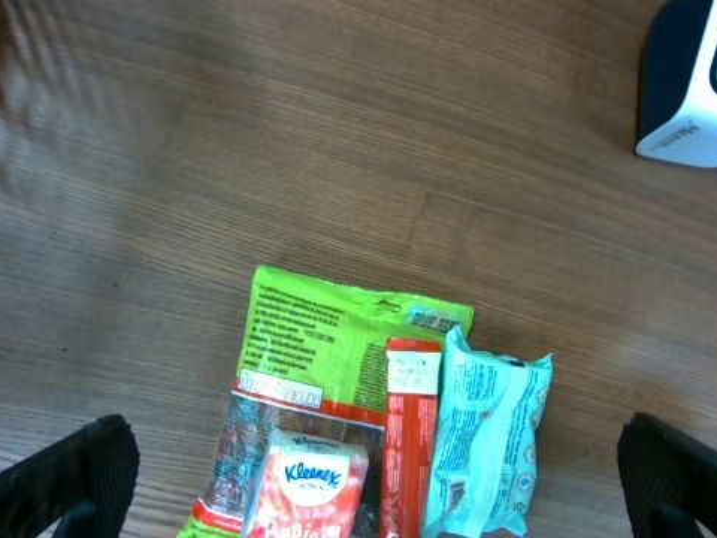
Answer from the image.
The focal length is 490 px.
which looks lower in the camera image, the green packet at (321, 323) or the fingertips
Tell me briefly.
The fingertips are lower in the camera image.

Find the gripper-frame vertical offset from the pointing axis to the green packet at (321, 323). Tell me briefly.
Move the gripper 3.2 inches down.

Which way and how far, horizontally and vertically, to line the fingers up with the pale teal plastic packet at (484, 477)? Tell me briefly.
Approximately 2.5 inches to the right and 6.7 inches down.

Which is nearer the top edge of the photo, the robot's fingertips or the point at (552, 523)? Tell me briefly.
The robot's fingertips are closer to the top edge than the point at (552, 523).

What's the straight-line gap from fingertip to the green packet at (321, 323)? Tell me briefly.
The green packet at (321, 323) is 7.6 inches away.

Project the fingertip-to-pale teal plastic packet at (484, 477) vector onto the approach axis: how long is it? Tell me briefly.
5.4 inches from the fingertips.

